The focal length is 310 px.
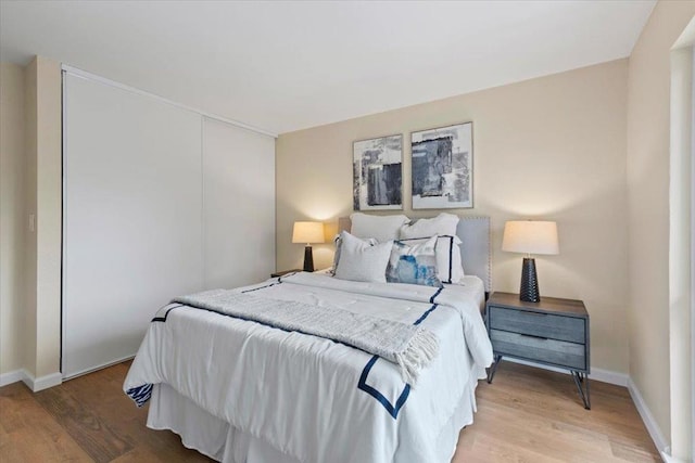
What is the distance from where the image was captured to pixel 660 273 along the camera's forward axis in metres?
1.67

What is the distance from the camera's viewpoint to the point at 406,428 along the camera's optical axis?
1024mm

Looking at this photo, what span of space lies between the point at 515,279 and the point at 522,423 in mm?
1128

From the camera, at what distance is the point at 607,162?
7.60 ft

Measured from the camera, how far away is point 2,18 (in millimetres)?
1854

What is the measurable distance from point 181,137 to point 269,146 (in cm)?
119

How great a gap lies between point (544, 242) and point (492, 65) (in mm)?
1376

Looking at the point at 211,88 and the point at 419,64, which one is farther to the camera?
the point at 211,88

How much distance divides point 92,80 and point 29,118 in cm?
53

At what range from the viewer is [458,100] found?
2889mm

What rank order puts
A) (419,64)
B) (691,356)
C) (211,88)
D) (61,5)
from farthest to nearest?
(211,88) → (419,64) → (61,5) → (691,356)

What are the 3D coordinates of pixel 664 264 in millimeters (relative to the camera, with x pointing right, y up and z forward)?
(1642, -169, 1623)

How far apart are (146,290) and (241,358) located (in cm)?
205

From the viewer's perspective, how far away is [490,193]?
2.75m

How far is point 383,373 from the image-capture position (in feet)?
3.49

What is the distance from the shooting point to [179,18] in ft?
6.05

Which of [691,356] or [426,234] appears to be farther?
[426,234]

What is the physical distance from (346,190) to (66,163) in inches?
96.5

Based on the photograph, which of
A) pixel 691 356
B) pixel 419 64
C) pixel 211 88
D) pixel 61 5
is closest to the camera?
pixel 691 356

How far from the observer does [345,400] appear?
1085 mm

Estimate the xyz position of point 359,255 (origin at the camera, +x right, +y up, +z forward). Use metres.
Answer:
(0.10, -0.19, 2.49)

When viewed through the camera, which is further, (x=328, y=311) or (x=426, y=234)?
(x=426, y=234)

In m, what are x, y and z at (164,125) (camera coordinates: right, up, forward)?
(-1.76, 1.02, 3.00)
